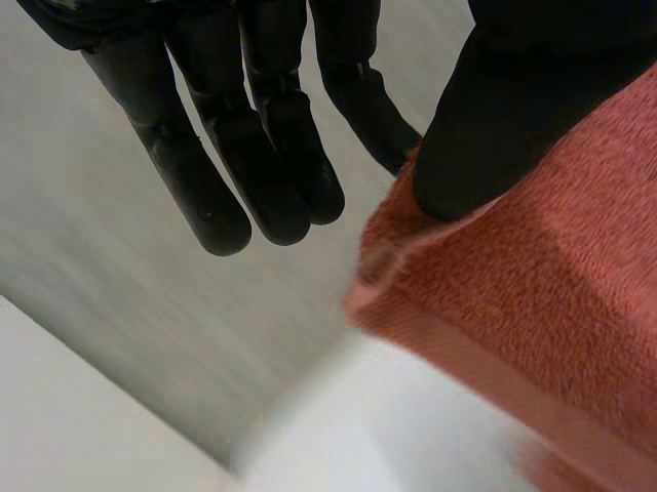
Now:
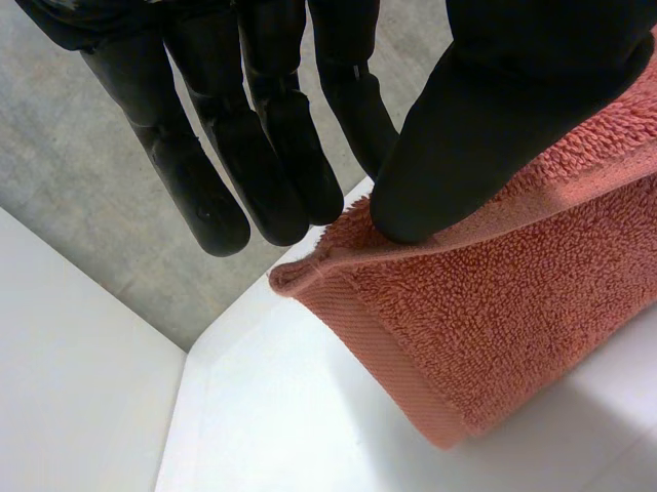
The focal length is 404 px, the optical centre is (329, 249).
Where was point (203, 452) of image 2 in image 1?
out of view
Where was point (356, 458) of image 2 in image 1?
out of view
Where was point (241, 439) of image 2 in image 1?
out of view
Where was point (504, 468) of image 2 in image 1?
out of view
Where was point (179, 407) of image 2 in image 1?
out of view
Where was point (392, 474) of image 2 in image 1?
out of view
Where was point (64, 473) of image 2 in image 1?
out of view
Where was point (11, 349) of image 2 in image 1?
out of view
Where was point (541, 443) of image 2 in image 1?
out of view
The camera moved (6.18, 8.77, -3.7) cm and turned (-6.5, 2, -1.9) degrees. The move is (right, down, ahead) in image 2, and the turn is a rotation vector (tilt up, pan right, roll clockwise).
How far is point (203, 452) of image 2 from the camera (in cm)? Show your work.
Same point in image 1: out of view, so can't triangulate
Estimated depth: about 36.4 cm
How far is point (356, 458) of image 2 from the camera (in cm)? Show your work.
Same point in image 1: out of view, so can't triangulate
Estimated depth: about 22.6 cm
